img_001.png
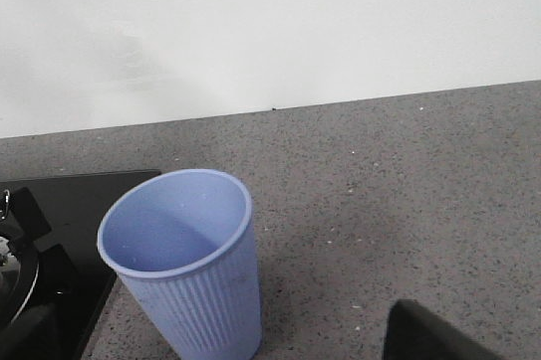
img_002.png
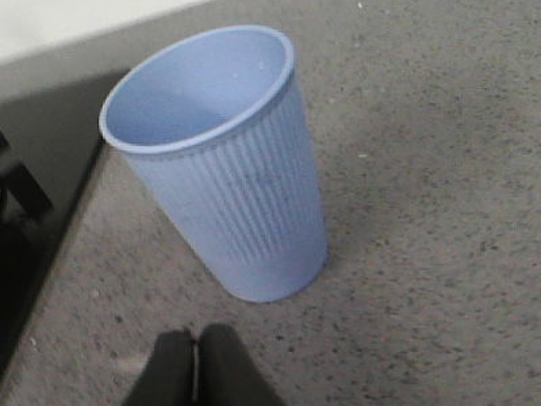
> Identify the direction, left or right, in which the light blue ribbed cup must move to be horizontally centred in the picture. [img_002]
Right
